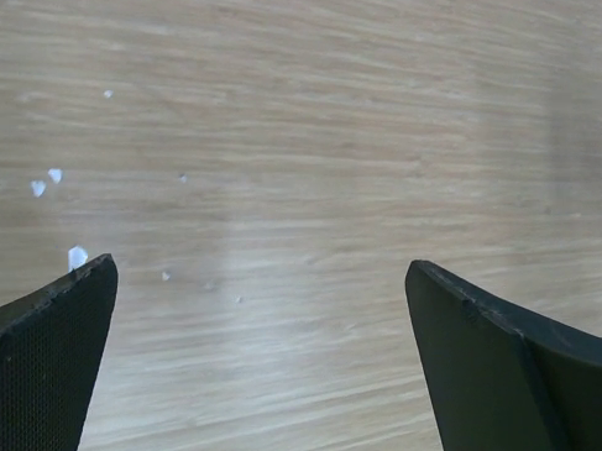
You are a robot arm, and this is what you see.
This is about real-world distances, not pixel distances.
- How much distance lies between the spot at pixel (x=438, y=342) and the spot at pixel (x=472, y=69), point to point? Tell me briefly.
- It's about 312 mm.
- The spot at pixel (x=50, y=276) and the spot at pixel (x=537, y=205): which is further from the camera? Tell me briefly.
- The spot at pixel (x=537, y=205) is the farther one.
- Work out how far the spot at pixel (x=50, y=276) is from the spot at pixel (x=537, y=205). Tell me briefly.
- It comes to 367 mm.
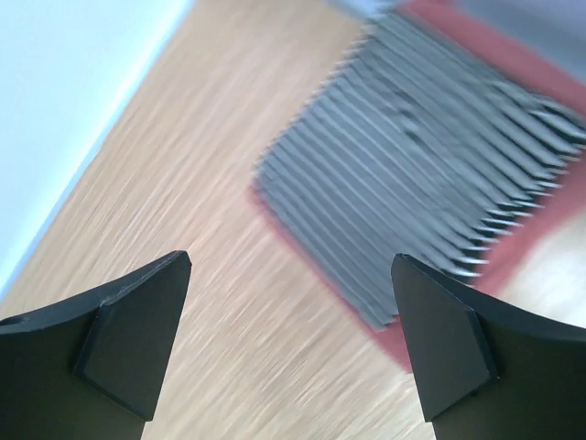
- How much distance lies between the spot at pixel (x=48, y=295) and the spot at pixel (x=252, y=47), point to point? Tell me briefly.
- It's about 454 mm.
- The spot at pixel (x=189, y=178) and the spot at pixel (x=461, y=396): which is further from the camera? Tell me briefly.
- The spot at pixel (x=189, y=178) is the farther one.
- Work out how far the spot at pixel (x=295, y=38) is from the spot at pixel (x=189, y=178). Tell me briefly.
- It comes to 197 mm.
